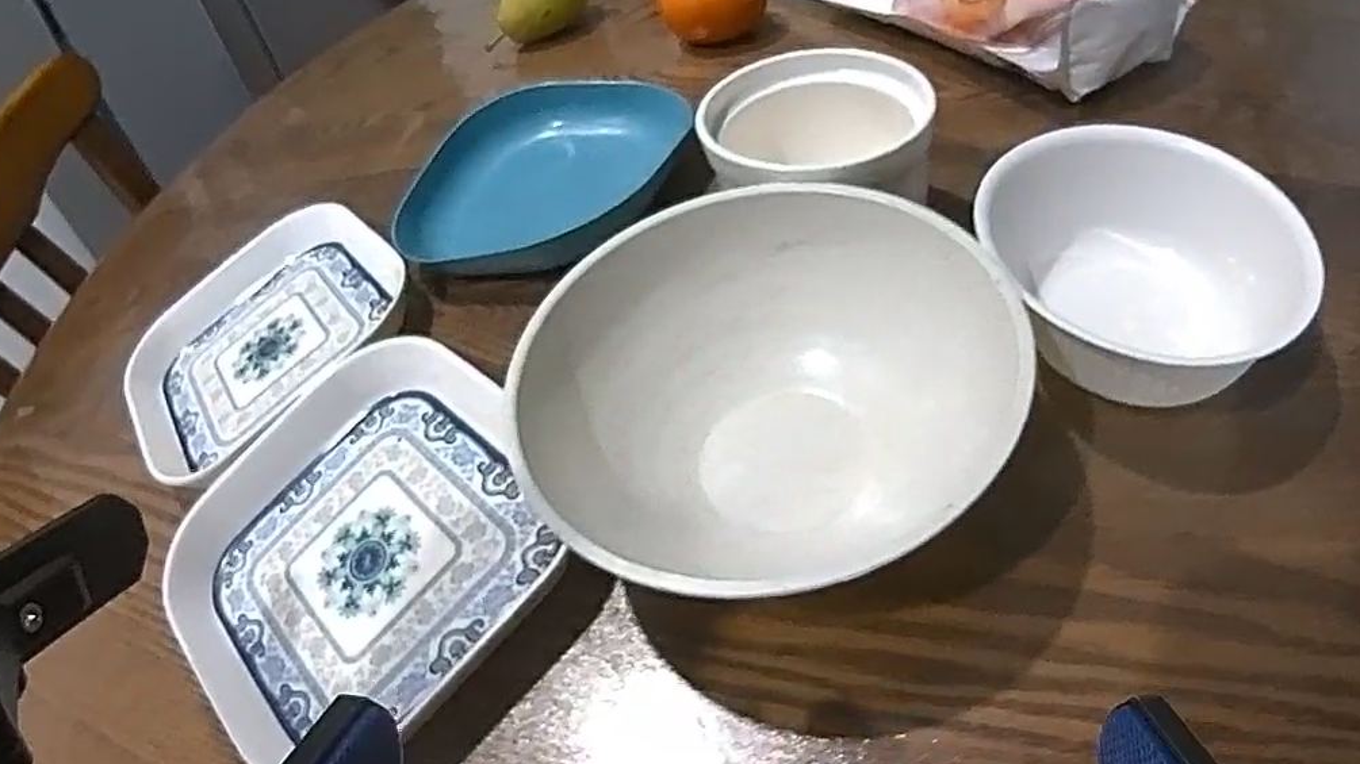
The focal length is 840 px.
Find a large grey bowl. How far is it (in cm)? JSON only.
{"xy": [773, 388], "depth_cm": 27.1}
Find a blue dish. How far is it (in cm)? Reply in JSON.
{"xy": [540, 175], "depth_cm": 38.2}
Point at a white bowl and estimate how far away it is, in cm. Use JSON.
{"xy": [1149, 265], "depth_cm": 28.2}
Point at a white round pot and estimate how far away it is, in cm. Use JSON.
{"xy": [818, 125], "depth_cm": 31.1}
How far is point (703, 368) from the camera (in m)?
0.27
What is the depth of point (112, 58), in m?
1.00
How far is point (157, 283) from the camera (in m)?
0.43
